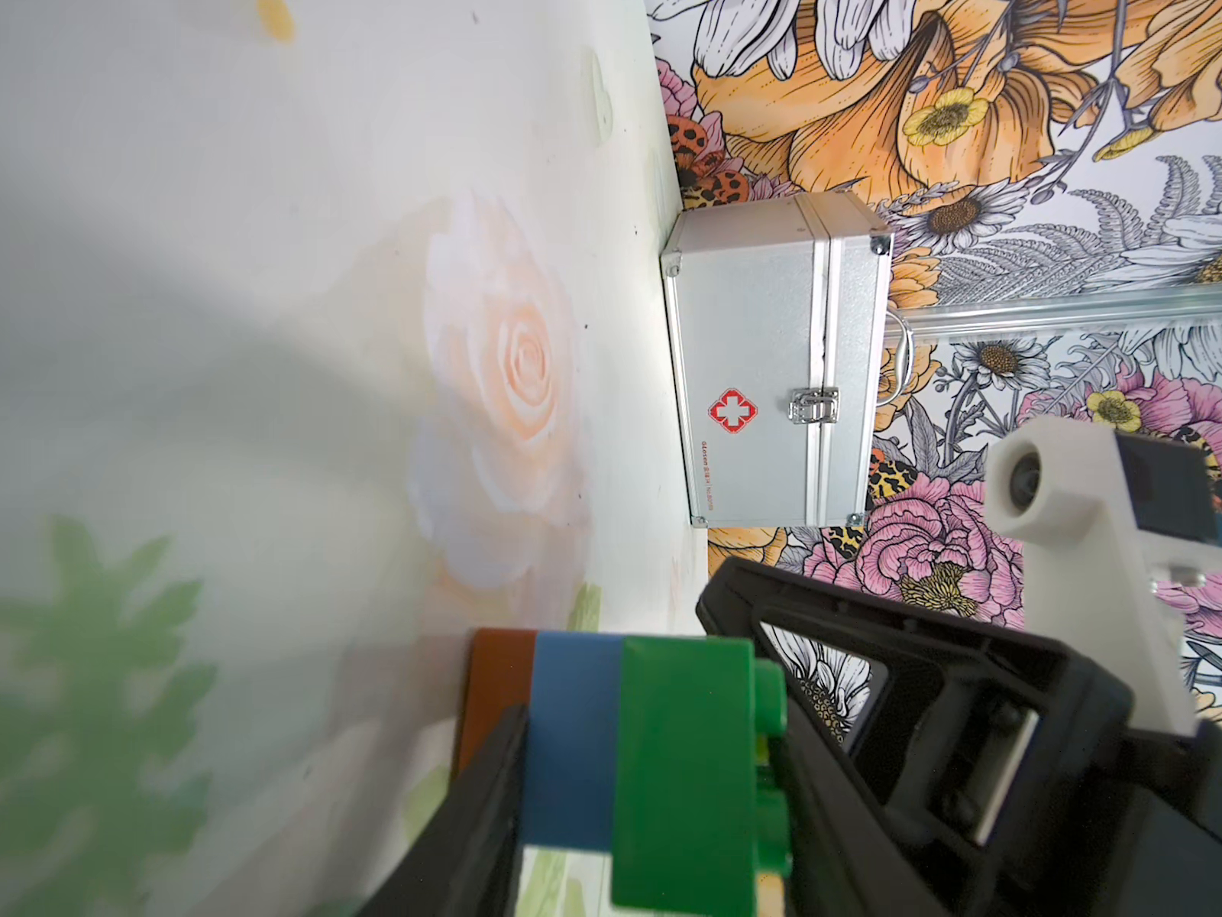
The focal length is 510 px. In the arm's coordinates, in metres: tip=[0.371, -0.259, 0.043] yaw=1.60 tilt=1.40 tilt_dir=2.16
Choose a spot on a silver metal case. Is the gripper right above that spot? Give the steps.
Silver metal case: at (774, 272)
Where the gripper would land: (452, 716)
Gap right in the image ≈ 0.275 m
Gap up in the image ≈ 0.188 m
Image right, in the arm's axes = (cos(yaw), sin(yaw)) = (cos(1.60), sin(1.60)) = (-0.029, 1.000)
Image up, in the arm's axes = (-sin(yaw), cos(yaw)) = (-1.000, -0.029)
Move = gap right × image right + gap up × image up = 0.275 × (-0.029, 1.000) + 0.188 × (-1.000, -0.029) = (-0.196, 0.270) m
Goal = tip + move = (0.371, -0.259) + (-0.196, 0.270) = (0.175, 0.011) m
Length of the move = √((-0.196)² + 0.270²) = 0.334 m
Lined up (within 0.02 m)? 0.334 ≥ 0.02, so no
